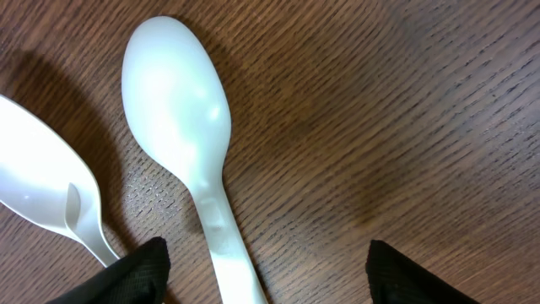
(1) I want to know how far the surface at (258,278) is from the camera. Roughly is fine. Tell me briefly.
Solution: The surface at (258,278) appears at a camera distance of 12 centimeters.
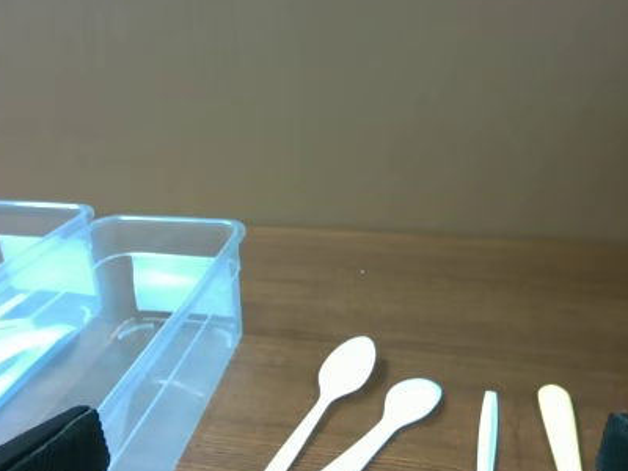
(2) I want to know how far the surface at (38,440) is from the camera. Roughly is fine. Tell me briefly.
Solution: The surface at (38,440) appears at a camera distance of 8 centimeters.
